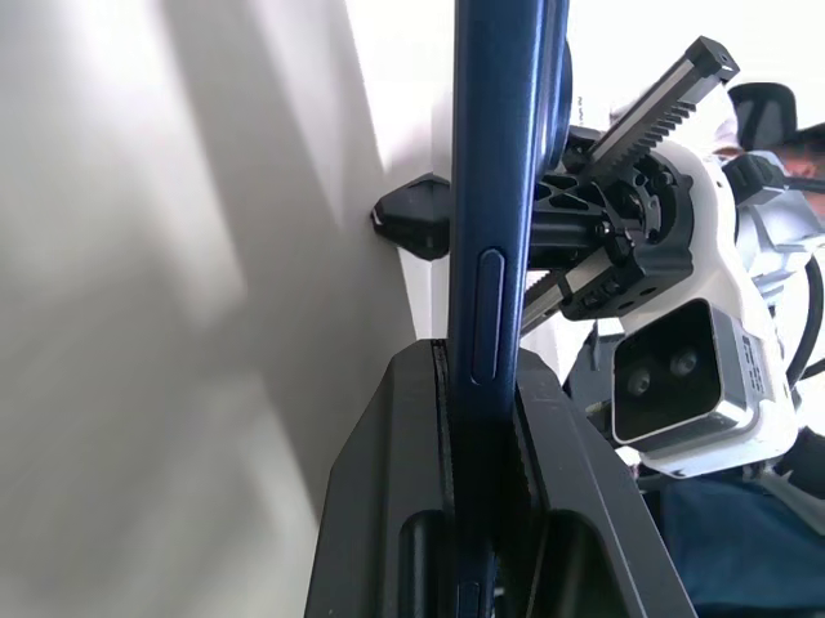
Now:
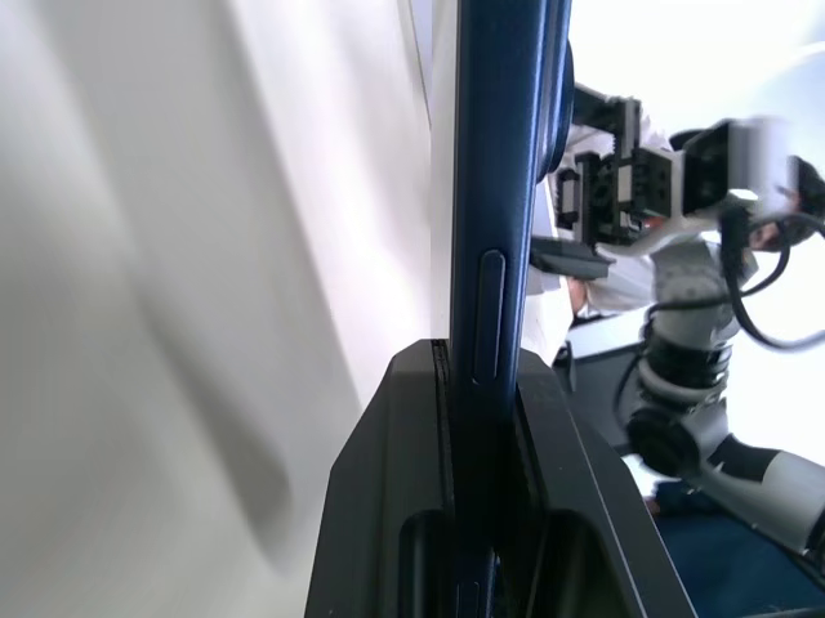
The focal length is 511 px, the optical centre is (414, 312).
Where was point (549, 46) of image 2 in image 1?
on the gripper
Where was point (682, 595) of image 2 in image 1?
on the gripper
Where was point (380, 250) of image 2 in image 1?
hidden
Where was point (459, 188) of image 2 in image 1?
on the gripper
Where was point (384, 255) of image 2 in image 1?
hidden
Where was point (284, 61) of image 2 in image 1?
out of view
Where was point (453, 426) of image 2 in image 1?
on the gripper
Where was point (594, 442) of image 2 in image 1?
on the gripper
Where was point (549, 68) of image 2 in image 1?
on the gripper
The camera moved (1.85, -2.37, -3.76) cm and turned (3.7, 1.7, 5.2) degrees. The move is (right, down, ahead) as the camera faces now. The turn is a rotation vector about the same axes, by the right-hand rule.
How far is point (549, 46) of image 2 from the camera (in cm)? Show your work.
Same point in image 1: it moves with the camera, so can't triangulate
Depth ≈ 6.3 cm
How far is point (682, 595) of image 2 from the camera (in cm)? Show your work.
Same point in image 1: it moves with the camera, so can't triangulate
Depth ≈ 5.4 cm
